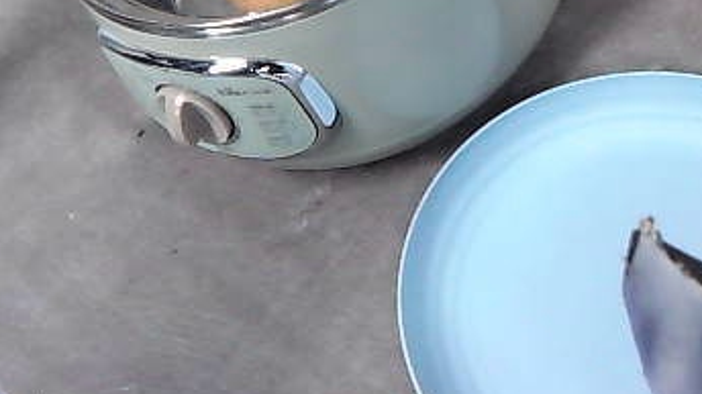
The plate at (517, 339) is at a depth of 0.393m.
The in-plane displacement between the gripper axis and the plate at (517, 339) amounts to 0.090m right and 0.175m down.
